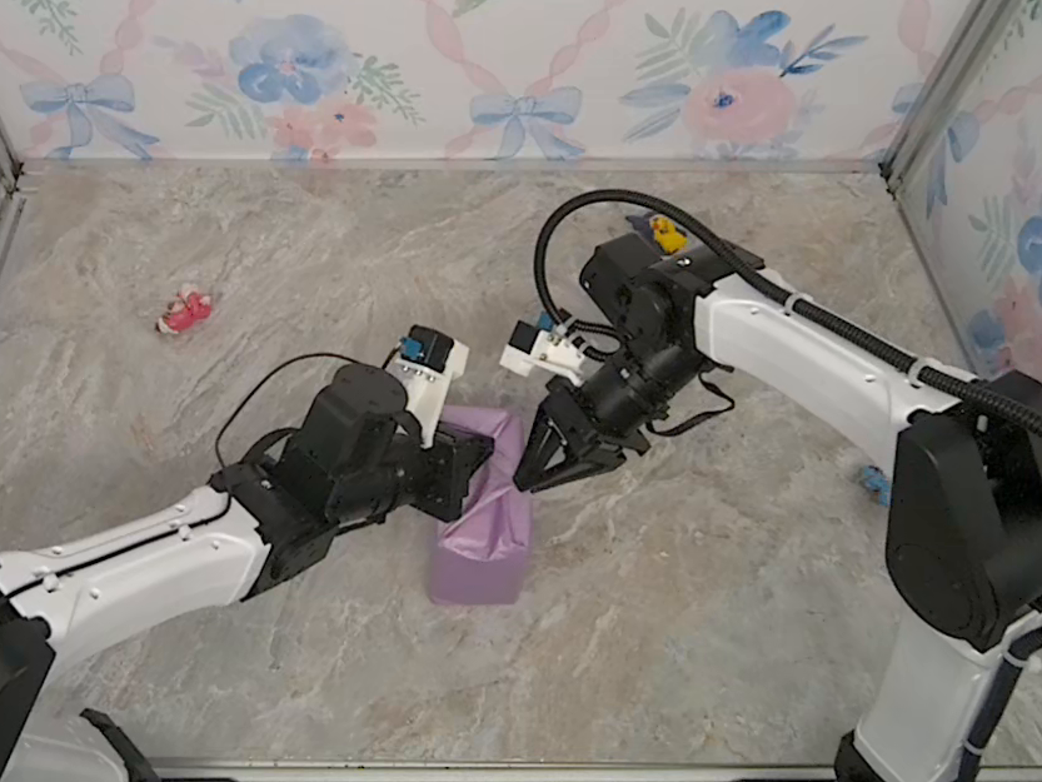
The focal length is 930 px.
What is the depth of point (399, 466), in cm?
72.7
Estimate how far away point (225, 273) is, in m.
1.135
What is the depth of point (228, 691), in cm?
82.9
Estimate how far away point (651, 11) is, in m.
1.119
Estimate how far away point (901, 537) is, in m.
0.529
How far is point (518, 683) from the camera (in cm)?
83.5
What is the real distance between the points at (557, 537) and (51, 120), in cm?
82.7
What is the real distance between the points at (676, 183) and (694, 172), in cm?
4.4
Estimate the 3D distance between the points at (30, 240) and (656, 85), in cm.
81.8
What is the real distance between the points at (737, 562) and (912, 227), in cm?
60.5
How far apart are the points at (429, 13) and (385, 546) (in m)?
0.612
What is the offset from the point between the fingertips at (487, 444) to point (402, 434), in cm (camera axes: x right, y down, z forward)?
-7.6, -2.3, -7.5
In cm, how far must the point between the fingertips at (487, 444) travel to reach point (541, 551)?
15.4
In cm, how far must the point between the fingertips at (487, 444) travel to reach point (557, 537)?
15.6
